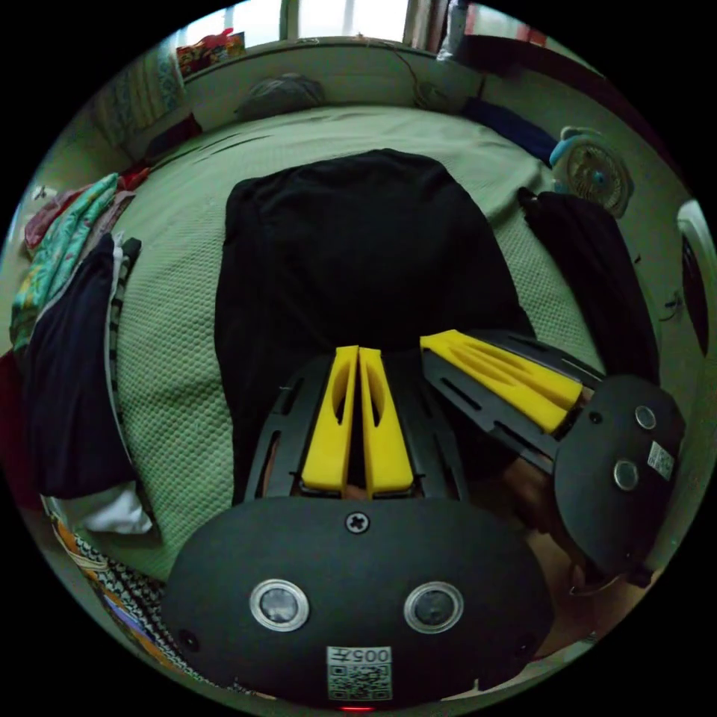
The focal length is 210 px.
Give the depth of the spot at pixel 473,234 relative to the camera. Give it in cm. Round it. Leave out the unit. 21
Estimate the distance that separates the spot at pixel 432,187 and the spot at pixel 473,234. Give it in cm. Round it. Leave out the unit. 10
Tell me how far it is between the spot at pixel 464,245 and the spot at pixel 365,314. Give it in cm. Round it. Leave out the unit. 16
